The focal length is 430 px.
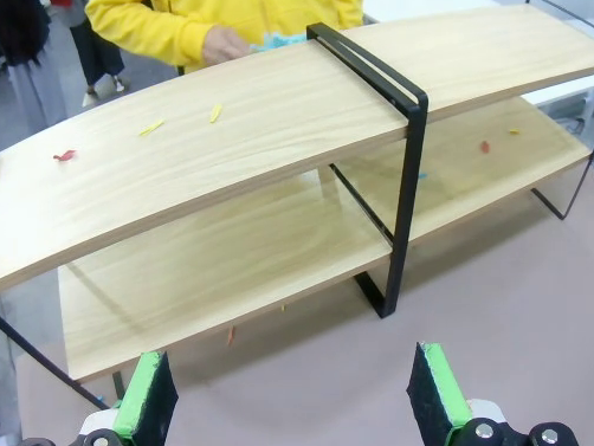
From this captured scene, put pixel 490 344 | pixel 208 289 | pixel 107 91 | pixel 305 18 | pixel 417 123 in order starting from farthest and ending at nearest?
pixel 107 91 → pixel 305 18 → pixel 490 344 → pixel 208 289 → pixel 417 123

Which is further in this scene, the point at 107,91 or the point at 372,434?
the point at 107,91

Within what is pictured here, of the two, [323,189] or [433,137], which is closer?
[323,189]

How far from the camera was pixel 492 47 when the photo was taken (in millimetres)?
448

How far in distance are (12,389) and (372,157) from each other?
1666mm

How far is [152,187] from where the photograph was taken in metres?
0.330

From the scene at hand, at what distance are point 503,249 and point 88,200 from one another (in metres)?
0.629

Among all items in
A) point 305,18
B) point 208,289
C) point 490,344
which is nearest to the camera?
point 208,289

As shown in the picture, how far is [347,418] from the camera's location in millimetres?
518

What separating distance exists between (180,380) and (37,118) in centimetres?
252.0

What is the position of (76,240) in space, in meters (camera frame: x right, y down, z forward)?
(-0.169, 0.012, 0.299)

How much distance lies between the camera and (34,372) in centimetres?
57.9

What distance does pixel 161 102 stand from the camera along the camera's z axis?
1.356 ft

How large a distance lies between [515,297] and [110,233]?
58.3 cm

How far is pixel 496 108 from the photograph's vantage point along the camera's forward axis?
667 millimetres

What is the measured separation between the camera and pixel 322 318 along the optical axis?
0.618m

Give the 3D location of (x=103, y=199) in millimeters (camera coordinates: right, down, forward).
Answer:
(-158, -21, 327)

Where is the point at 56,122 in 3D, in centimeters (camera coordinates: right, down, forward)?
(-156.2, -67.5, 245.2)

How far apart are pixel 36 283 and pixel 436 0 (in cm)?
206.2

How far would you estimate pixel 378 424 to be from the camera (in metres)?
0.509

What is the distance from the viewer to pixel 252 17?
2.273 ft

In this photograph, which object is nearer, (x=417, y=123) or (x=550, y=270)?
(x=417, y=123)

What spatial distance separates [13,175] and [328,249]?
358mm
